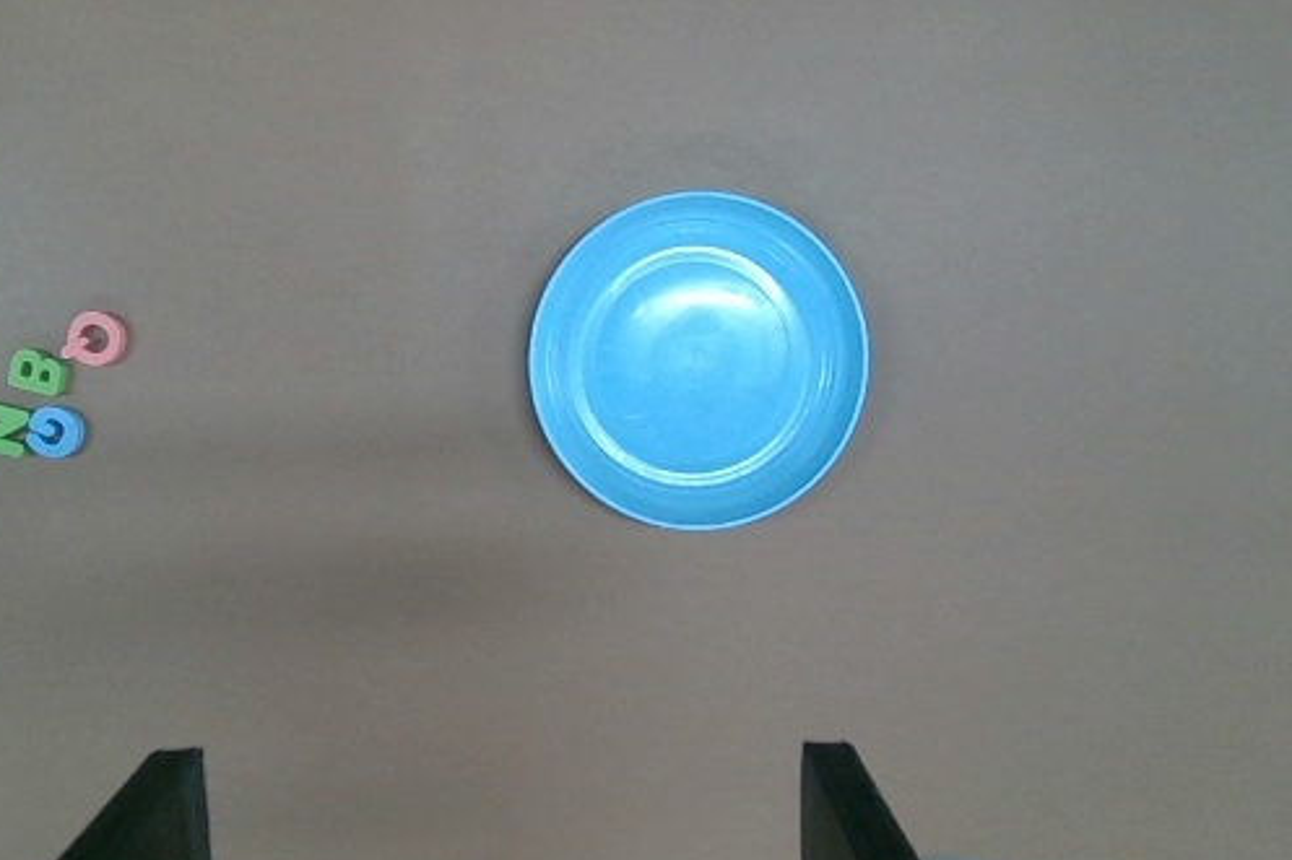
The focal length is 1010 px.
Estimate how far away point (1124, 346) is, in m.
0.612
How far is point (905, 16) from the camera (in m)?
0.597
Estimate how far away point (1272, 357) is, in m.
0.611
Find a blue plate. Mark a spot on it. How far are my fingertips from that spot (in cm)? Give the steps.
Where the fingertips would meet: pixel (504, 762), depth ≈ 16.4 cm
Blue plate: pixel (700, 346), depth ≈ 60.8 cm
Ahead = object depth - fingertip depth = 60.8 - 16.4 = 44.4 cm
Right of the fingertips ≈ 8.9 cm
Down from the fingertips ≈ -9.0 cm
Total distance = sqrt(ahead^2 + right^2 + down^2) = sqrt(44.4^2 + 8.9^2 + (-9.0)^2) = 46.2 cm
